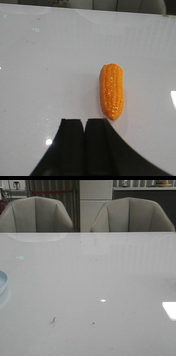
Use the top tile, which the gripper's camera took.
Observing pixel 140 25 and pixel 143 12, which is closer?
pixel 140 25

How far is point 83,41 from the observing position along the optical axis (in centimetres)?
56.1

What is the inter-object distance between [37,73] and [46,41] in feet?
0.570

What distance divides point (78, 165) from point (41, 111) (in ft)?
0.843

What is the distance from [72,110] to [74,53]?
217 millimetres

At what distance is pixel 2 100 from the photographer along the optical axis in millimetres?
335

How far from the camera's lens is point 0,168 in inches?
9.32

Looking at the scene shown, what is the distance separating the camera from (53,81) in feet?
1.278

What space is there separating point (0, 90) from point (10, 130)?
0.358 feet

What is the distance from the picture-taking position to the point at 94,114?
320 mm

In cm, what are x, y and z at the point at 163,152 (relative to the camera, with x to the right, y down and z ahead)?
(10.9, 9.3, 27.0)

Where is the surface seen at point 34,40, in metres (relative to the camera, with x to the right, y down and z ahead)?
(-0.164, -0.146, 0.548)

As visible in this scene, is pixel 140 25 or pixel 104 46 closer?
pixel 104 46

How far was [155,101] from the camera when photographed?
0.355m

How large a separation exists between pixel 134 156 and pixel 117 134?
20 millimetres

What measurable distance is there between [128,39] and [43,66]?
0.301m

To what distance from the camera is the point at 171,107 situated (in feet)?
1.129

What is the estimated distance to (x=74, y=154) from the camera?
0.081 m

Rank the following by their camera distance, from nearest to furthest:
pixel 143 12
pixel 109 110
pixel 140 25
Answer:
pixel 109 110 < pixel 140 25 < pixel 143 12

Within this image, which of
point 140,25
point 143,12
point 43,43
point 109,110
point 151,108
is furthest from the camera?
point 143,12

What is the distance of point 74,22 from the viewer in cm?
69.6

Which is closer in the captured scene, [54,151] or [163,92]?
[54,151]

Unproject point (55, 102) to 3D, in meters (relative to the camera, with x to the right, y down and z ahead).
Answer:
(-0.061, 0.028, 0.338)
